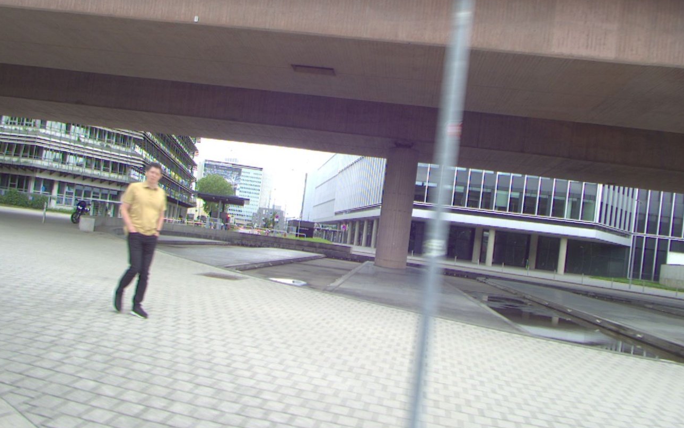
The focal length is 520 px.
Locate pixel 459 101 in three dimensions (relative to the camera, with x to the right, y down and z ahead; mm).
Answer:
(511, -470, 2279)

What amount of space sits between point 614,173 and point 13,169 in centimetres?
7522

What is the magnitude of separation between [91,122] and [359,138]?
69.8 feet

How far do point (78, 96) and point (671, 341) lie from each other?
35487 millimetres

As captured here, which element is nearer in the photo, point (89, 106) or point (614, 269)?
point (89, 106)

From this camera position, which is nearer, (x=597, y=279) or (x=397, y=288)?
(x=397, y=288)

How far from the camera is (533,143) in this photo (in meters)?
31.5

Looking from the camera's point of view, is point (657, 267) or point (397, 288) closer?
point (397, 288)

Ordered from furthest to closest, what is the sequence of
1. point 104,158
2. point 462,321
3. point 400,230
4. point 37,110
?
point 104,158
point 37,110
point 400,230
point 462,321

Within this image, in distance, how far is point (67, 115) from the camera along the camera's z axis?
38753 mm

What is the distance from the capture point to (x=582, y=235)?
59843mm

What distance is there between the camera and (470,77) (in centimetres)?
228

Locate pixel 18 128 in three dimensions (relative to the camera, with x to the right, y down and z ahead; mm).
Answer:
(-45233, -11462, 74034)

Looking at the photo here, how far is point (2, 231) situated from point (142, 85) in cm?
1972

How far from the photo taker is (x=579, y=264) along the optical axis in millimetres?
68063

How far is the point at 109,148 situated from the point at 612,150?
69.9 m

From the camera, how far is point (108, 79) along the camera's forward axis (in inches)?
1366

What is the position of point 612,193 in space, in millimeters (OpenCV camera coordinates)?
(32160, -2274, 62120)

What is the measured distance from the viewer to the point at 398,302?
12298 mm

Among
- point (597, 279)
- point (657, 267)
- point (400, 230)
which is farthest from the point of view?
point (657, 267)

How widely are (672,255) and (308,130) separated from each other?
56507 mm

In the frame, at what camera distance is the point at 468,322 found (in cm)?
959

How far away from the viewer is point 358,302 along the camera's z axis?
10468 mm
